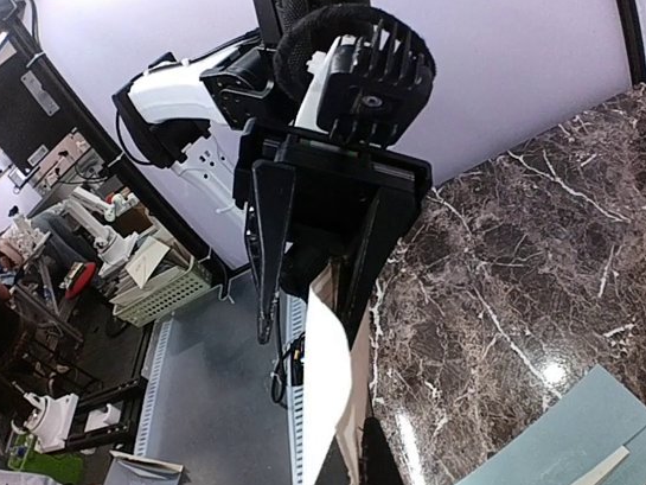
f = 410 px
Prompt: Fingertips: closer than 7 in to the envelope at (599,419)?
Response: No.

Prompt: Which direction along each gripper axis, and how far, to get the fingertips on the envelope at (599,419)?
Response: Right by 9.8 in, down by 9.4 in and forward by 6.3 in.

